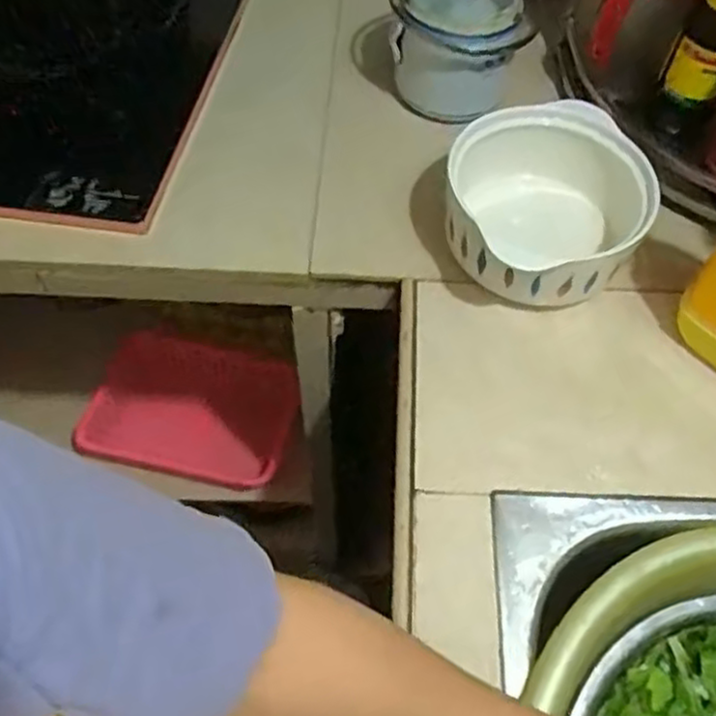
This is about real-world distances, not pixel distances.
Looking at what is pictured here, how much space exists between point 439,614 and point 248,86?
1.132 meters

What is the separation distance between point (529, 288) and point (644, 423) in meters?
0.137

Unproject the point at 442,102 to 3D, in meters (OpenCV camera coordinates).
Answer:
(0.085, -0.259, 0.693)

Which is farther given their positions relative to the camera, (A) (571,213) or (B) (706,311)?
(A) (571,213)

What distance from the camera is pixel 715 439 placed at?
525 mm

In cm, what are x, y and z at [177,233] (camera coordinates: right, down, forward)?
(-24.5, -17.3, 98.8)

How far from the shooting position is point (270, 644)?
33.6 centimetres

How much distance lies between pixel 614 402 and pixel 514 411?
7.9cm

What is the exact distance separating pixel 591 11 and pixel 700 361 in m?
0.379

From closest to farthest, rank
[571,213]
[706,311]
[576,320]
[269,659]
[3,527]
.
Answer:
[3,527] → [269,659] → [706,311] → [576,320] → [571,213]

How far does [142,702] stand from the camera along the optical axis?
0.270 metres

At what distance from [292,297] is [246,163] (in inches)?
14.67

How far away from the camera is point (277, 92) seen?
1362mm

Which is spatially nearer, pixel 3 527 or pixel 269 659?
pixel 3 527

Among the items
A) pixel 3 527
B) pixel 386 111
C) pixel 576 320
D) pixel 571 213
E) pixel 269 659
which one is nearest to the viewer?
pixel 3 527

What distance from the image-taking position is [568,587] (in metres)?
0.484

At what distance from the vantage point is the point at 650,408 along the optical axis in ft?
1.758

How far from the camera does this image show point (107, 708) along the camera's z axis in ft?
0.847

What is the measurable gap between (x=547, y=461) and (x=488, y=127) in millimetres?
287

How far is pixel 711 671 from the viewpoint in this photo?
48.3 centimetres

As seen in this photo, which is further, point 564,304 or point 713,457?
point 564,304

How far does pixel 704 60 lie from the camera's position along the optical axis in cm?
61.8

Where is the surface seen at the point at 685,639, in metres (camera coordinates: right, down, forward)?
(0.233, 0.198, 0.498)
